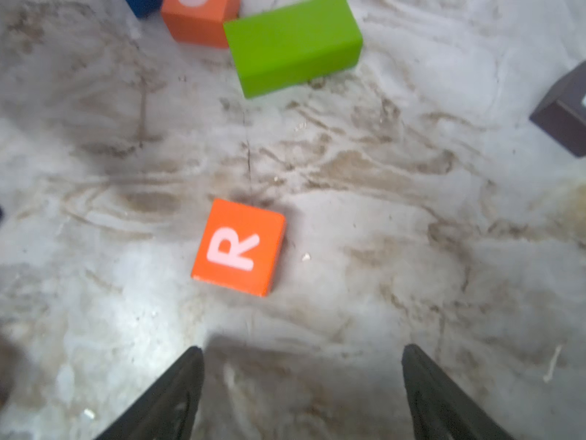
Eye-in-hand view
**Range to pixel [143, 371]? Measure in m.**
Approximately 0.101 meters.

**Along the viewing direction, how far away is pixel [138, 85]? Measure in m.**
Approximately 0.126 meters.

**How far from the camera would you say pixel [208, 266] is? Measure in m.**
Approximately 0.094 meters.

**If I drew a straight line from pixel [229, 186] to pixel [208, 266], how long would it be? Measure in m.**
Approximately 0.037 meters.

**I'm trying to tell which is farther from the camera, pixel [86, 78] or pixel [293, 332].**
Pixel [86, 78].

